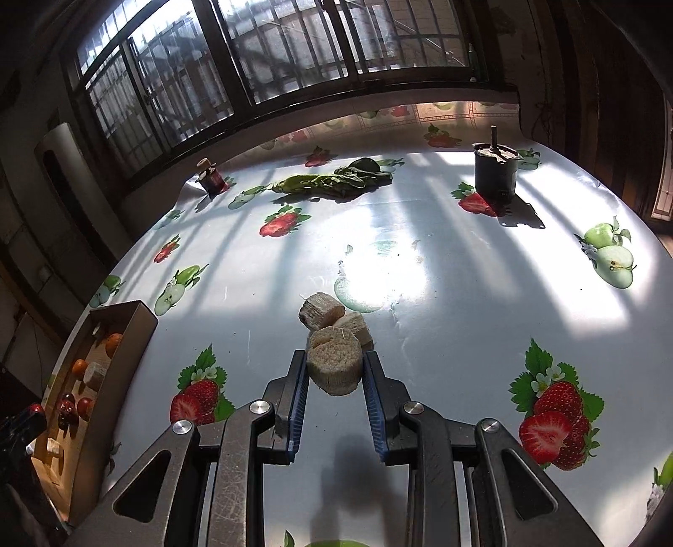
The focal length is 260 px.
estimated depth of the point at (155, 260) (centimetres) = 42
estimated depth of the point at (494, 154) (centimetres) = 24
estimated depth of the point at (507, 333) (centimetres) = 15
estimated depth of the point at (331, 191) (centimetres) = 37
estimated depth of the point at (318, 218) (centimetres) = 32
